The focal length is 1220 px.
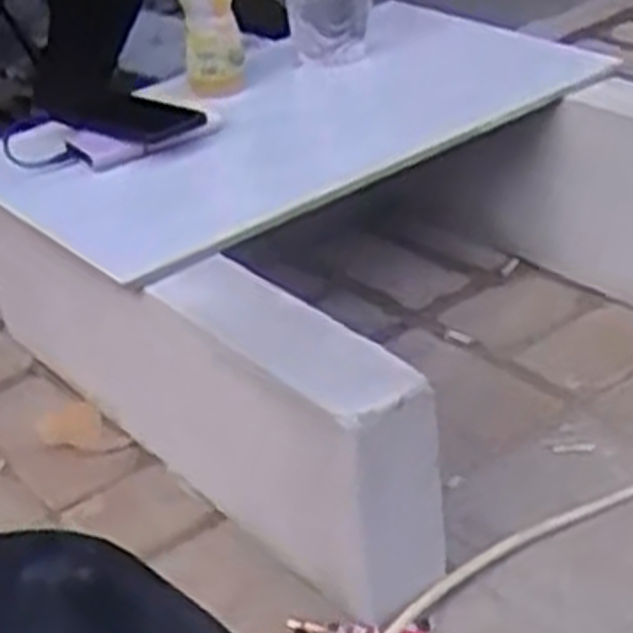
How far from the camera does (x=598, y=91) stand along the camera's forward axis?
3.758ft

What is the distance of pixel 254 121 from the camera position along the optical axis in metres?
1.18

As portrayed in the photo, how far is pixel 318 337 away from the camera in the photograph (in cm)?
87.8

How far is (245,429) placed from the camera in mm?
907

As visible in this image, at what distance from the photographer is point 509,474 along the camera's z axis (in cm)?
103.2

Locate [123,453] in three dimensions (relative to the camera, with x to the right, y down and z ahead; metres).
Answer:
(-0.177, 0.125, 1.110)

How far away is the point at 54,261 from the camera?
110.2 centimetres

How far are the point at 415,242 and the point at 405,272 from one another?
0.04 metres

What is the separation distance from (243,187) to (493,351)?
0.980 ft

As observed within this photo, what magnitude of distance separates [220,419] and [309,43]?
513 mm

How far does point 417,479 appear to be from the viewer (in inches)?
33.43

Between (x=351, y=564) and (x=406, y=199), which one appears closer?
(x=351, y=564)

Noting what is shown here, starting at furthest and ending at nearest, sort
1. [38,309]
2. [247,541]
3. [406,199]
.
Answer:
[406,199], [38,309], [247,541]

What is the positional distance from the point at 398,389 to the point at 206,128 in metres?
0.47

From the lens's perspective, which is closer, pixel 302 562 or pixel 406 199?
pixel 302 562

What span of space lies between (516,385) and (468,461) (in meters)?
0.13

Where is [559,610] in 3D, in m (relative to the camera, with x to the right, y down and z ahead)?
(0.180, 0.219, 0.907)

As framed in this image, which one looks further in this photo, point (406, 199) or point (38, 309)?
point (406, 199)

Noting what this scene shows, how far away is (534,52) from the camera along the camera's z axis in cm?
128.2

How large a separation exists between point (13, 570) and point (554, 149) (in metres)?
0.92

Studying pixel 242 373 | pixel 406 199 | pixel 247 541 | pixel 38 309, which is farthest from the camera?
pixel 406 199

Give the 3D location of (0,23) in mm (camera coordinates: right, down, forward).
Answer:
(-471, -436, 1815)

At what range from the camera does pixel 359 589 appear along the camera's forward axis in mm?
884
